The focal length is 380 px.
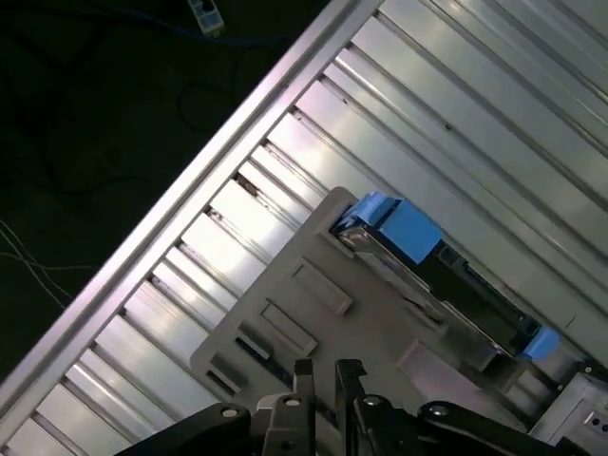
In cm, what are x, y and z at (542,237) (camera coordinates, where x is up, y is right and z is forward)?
(-0.4, 22.0, 34.1)

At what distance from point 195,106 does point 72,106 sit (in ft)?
1.240

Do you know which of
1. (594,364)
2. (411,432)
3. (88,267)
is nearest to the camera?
(411,432)

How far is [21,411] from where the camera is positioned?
1.080 feet

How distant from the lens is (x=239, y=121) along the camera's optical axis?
0.340 meters

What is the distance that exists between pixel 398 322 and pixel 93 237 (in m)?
1.102

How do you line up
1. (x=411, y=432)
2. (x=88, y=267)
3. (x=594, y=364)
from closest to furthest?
1. (x=411, y=432)
2. (x=594, y=364)
3. (x=88, y=267)

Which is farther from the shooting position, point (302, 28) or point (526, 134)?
point (302, 28)

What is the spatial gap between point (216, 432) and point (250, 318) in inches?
9.00

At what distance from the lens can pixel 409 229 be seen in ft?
0.591

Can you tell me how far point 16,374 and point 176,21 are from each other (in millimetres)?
1146

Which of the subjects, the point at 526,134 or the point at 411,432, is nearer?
the point at 411,432

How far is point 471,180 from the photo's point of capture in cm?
34.3

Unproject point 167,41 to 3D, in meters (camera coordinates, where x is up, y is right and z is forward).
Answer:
(0.592, -0.416, 1.160)

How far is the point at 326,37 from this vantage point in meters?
0.349

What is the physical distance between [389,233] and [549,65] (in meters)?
0.295

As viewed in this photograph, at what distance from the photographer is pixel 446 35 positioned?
346 mm

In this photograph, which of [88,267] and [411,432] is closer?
[411,432]

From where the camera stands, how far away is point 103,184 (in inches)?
45.52

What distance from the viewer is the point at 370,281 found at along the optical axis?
0.328 m

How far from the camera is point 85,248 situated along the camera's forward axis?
1.154m

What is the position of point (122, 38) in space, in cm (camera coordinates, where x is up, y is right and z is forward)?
(60.0, -55.6, 115.5)

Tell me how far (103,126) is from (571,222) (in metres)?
1.226
